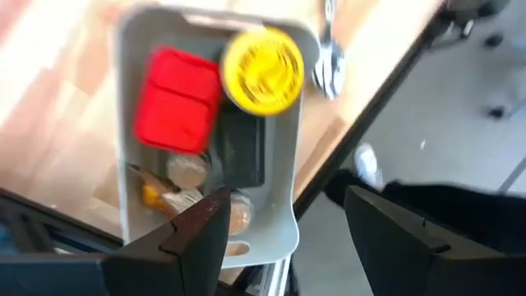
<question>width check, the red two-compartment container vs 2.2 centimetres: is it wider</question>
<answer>Yes</answer>
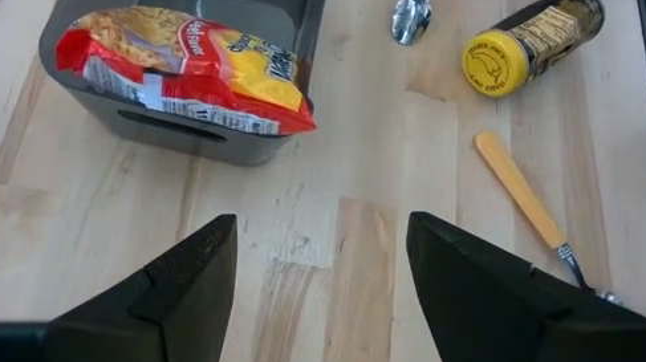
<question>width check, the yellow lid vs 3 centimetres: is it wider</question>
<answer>Yes</answer>
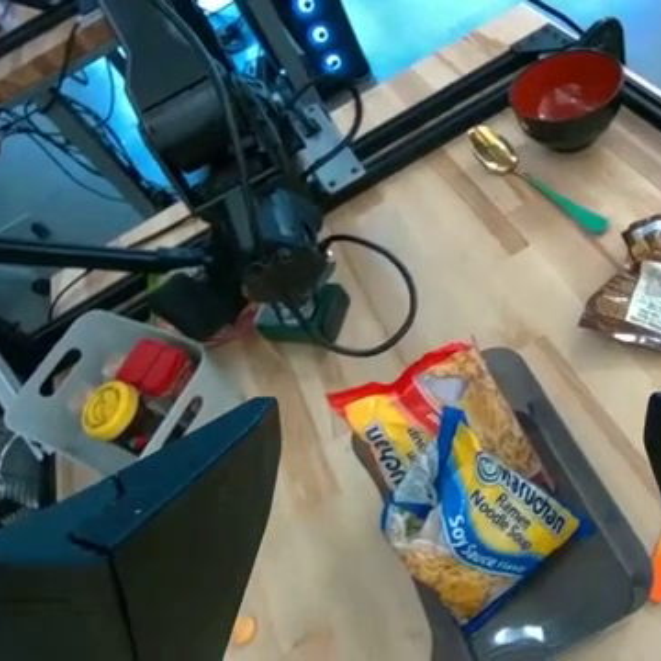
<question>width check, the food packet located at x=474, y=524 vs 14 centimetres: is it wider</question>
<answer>No</answer>
